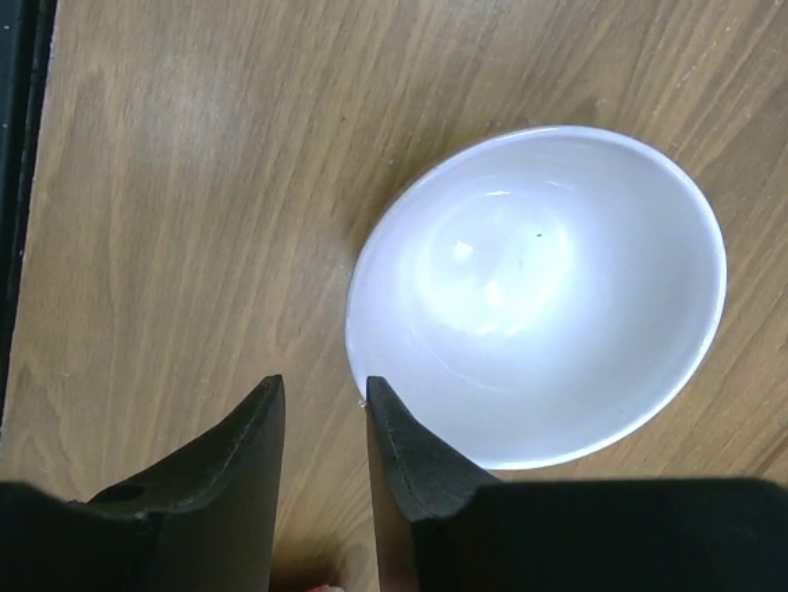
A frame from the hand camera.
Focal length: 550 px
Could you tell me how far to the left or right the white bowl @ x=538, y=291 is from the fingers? Right by 3.3 inches
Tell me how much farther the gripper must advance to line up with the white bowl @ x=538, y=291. 2.7 inches
